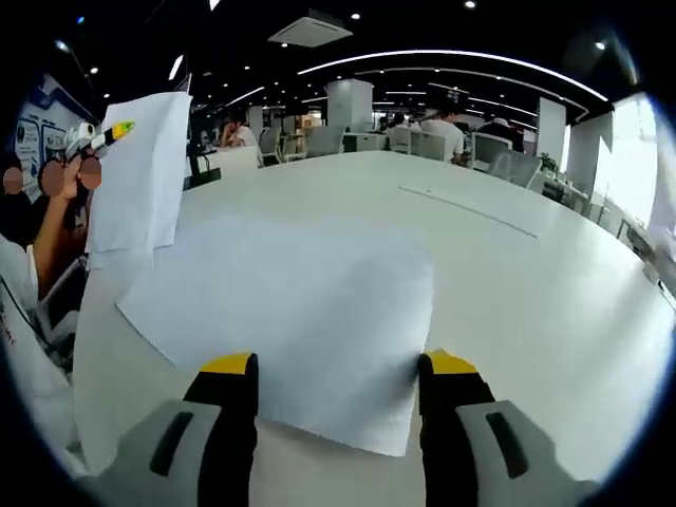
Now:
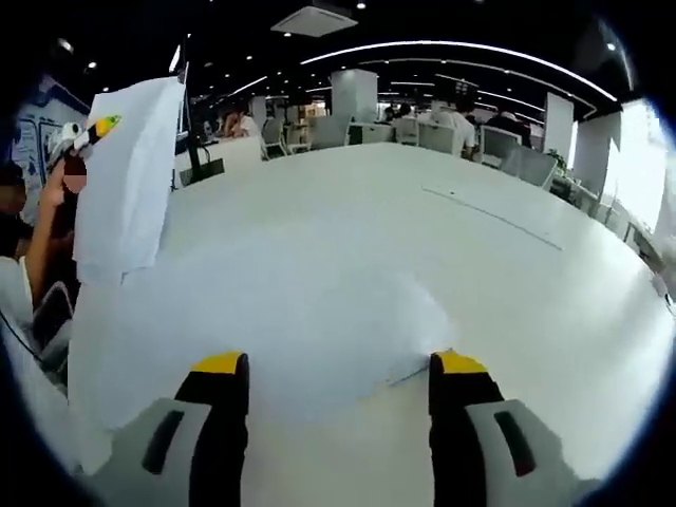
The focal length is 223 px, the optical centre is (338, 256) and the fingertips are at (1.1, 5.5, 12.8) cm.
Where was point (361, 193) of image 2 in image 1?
[352, 196]
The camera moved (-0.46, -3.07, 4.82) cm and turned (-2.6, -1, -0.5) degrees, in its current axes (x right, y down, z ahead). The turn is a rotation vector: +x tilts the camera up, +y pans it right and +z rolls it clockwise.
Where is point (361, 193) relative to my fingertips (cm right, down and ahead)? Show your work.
Match in image 1: (352, 196)
Lens distortion: small
With the camera's turn undone = (352, 196) rotated by (2.6, 1, 0.5) degrees = (357, 185)
Shift in y = 185 − 193 = -8 px, too small to triangulate
Depth ≈ 33.9 cm
Right of the camera ≈ 3.6 cm
Down from the camera ≈ -9.9 cm
Offset = (right, down, depth) − fingertips = (3.6, -9.9, 33.9) − (1.1, 5.5, 12.8) = (2.5, -15.4, 21.1) cm
Between the fingers? no
